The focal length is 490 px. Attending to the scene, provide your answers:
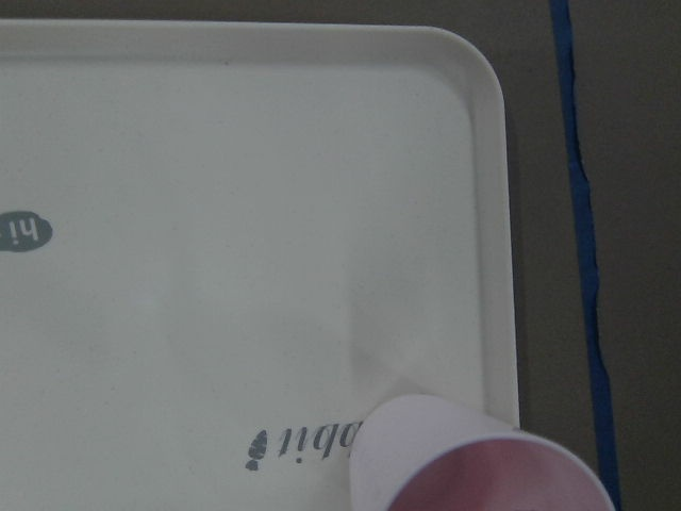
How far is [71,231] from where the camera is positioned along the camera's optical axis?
20.1 centimetres

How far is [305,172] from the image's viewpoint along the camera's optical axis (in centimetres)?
21.5

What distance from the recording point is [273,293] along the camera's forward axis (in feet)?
0.696

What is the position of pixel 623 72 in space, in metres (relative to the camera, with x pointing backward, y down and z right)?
(-0.239, -0.090, 0.137)

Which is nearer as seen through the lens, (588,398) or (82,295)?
(82,295)

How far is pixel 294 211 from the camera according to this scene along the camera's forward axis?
8.42 inches

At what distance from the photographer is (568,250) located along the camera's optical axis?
234 millimetres

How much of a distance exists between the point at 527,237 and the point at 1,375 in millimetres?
232

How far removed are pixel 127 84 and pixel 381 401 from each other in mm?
172

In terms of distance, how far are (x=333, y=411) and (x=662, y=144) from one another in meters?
0.204

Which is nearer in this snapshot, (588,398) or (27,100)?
(27,100)

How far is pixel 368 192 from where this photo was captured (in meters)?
0.219

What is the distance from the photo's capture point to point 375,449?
19.2 cm

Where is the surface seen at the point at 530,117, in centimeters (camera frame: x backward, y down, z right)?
(-23.2, -6.6, 8.9)

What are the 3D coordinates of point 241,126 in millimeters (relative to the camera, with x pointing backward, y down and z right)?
(-211, -56, -43)

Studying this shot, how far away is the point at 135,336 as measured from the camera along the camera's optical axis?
204 millimetres

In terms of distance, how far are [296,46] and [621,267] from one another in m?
0.183

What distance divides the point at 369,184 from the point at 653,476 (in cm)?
19.7

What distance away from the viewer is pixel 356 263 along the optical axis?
217 mm

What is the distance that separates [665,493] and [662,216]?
0.135 metres
